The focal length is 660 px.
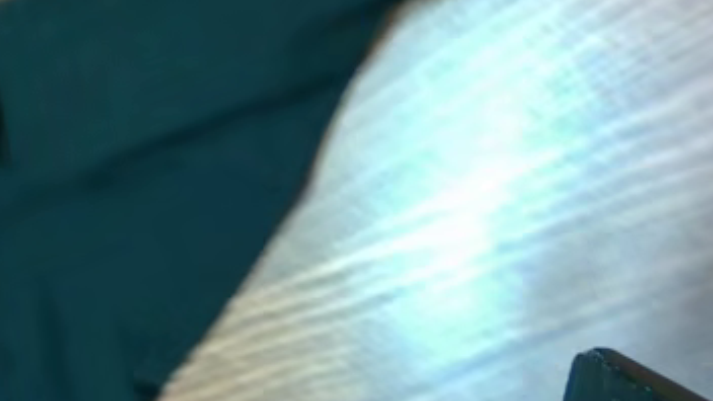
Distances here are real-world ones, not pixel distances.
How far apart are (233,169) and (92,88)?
10.8 cm

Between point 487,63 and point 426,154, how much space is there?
51 mm

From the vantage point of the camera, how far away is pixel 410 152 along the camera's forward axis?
12.84 inches

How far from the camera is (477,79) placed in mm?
315

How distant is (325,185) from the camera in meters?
0.341

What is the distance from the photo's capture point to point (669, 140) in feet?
0.957

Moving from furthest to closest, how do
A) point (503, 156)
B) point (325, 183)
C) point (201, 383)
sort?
point (201, 383)
point (325, 183)
point (503, 156)

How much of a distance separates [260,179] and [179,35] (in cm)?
9.6

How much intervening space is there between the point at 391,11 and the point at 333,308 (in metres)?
0.152

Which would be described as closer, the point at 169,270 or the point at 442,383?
the point at 442,383

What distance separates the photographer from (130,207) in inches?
14.84

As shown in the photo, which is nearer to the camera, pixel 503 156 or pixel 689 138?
pixel 689 138

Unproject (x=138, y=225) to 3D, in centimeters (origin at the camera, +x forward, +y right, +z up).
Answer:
(37.6, -12.8, -1.5)

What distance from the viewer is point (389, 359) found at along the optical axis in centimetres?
33.3

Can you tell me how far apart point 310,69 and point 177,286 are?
0.145 metres

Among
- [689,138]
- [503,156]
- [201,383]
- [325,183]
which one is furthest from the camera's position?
[201,383]

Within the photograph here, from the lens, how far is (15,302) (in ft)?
1.325

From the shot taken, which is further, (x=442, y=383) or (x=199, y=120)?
(x=199, y=120)

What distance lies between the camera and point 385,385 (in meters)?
0.334

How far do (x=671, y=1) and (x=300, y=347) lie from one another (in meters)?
0.234

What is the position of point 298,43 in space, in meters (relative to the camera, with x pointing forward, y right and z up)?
(0.337, -0.030, 0.082)

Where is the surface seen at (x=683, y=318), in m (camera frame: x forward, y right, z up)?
(0.293, 0.131, -0.047)

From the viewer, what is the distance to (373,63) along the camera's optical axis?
0.330m
